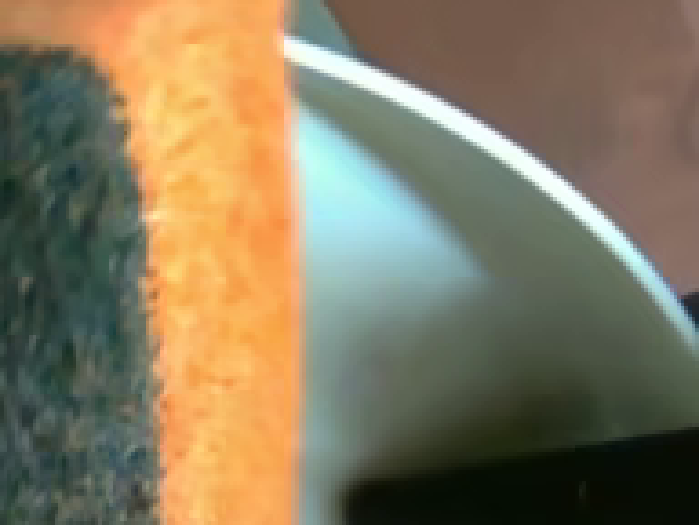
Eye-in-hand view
- Give the depth of the spot at (70, 439) relative to the camera.
- 8.0cm, roughly.
- Quick one: depth of the spot at (27, 144)?
- Roughly 7.7cm.
- Where along the depth axis is the spot at (333, 238), counting from the camera?
- Somewhere near 13.4cm.
- Measure the spot at (70, 439) to the spot at (27, 144), straight line.
- 2.0cm
- Is the distance from the camera to the spot at (340, 213) greater than the distance to the spot at (85, 198)?
- yes
- the camera and the spot at (620, 435) more than 30cm apart?
- no
- What's the depth of the spot at (580, 235) in this frame?
- Somewhere near 13.3cm.
- Measure how far the spot at (333, 238) and the spot at (340, 213) are from each other.
- approx 0.3cm
